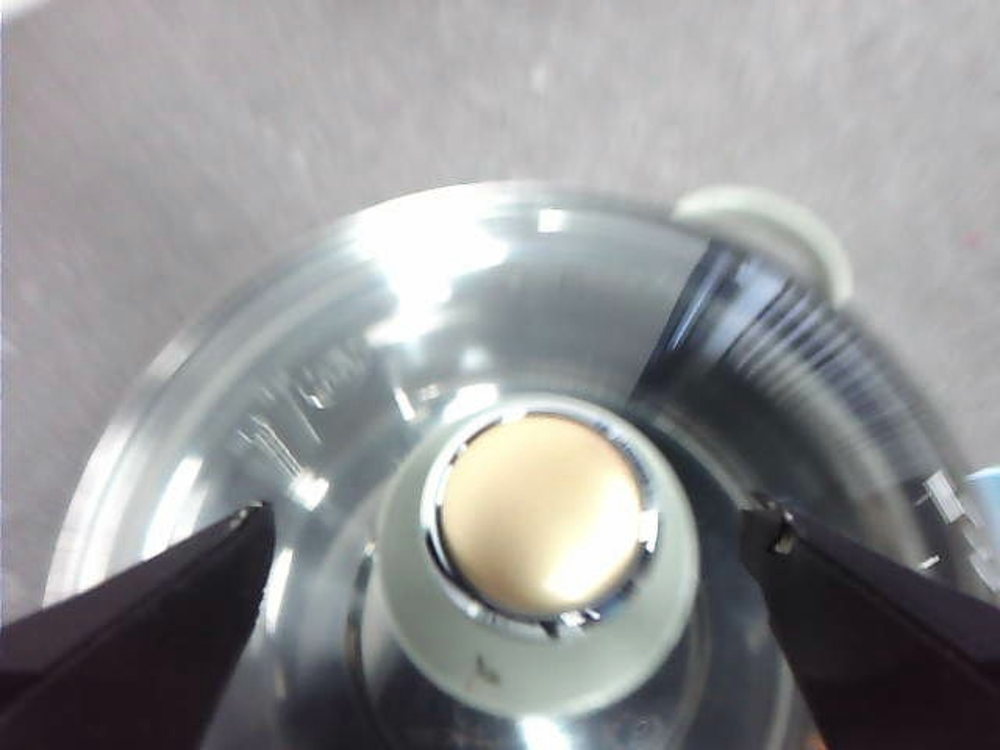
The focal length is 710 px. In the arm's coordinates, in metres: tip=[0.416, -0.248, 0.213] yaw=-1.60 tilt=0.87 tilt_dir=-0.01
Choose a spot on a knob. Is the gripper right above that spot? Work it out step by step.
Knob: at (539, 530)
Going straight down, the gripper lands at: (511, 522)
Gap right in the picture ~ 0.005 m
Gap up in the picture ~ -0.002 m
Picture right, in the arm's axes = (cos(yaw), sin(yaw)) = (cos(-1.60), sin(-1.60)) = (-0.029, -1.000)
Picture up, in the arm's axes = (-sin(yaw), cos(yaw)) = (1.000, -0.029)
Move = gap right * picture right + gap up * picture up = 0.005 * (-0.029, -1.000) + (-0.002) * (1.000, -0.029) = (-0.002, -0.005) m
Target = tip + move = (0.416, -0.248) + (-0.002, -0.005) = (0.414, -0.253) m
Length of the move = sqrt((-0.002)**2 + (-0.005)**2) = 0.005 m
Lined up (within 0.02 m)? 0.005 < 0.02, so yes
